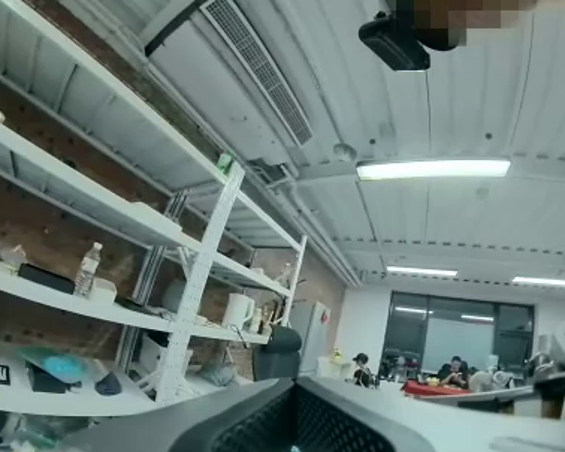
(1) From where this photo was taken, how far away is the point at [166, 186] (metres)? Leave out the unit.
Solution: 1.55
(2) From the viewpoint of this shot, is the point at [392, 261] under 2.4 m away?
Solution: no
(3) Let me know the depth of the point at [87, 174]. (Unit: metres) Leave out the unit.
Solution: 1.13
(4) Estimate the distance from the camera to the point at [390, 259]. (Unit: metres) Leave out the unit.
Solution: 3.90
